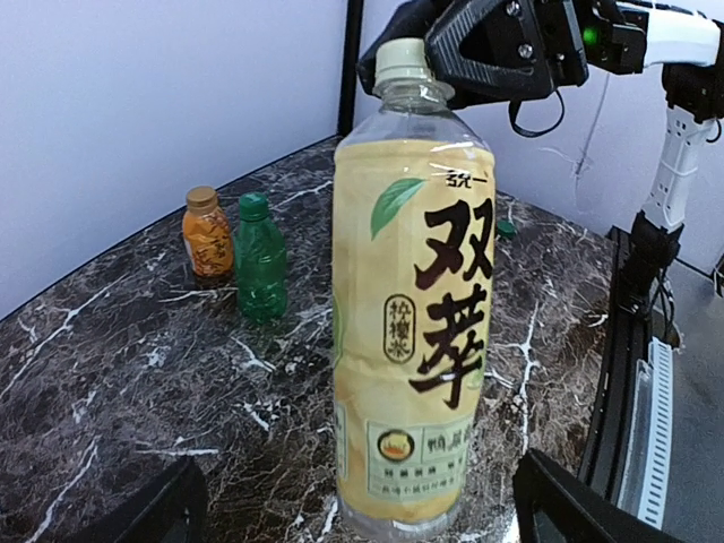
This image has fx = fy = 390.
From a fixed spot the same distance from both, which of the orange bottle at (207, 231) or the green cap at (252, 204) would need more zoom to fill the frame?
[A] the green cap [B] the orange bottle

A

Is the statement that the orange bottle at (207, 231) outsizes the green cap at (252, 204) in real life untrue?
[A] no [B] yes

A

